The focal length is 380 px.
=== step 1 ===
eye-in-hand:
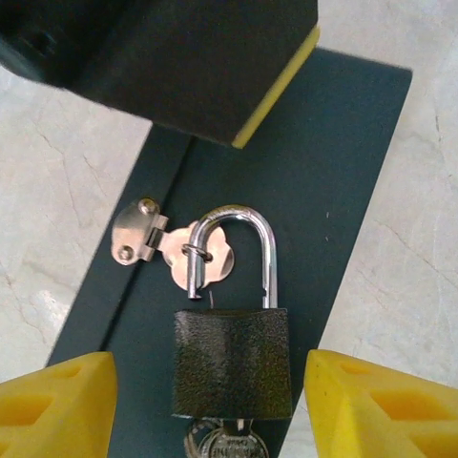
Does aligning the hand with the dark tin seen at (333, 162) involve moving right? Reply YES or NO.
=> YES
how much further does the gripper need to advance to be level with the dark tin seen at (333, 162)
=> 0.047 m
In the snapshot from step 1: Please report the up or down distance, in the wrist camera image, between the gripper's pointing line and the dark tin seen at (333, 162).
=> 0.040 m up
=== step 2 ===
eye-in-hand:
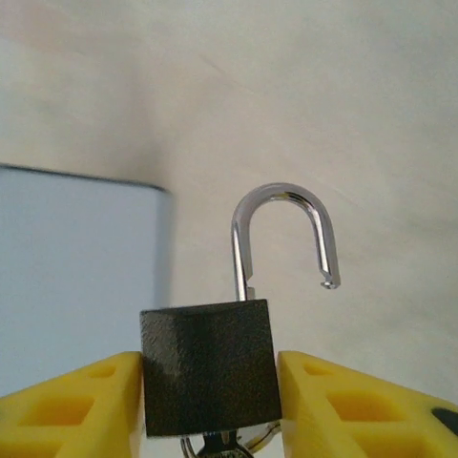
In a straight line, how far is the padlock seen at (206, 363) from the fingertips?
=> 0.009 m
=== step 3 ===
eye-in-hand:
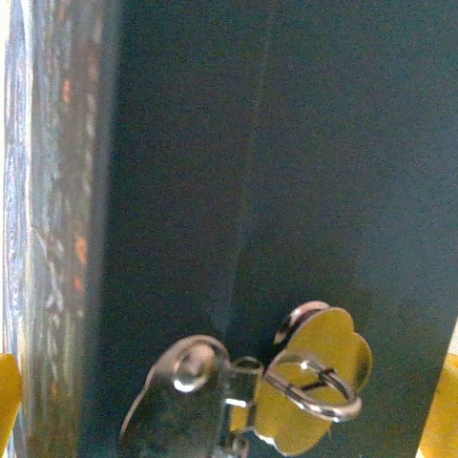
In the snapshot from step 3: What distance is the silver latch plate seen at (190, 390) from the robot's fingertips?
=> 0.037 m
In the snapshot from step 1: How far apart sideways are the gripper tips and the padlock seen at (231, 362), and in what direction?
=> 0.006 m to the right
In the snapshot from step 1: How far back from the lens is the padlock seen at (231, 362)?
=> 0.094 m
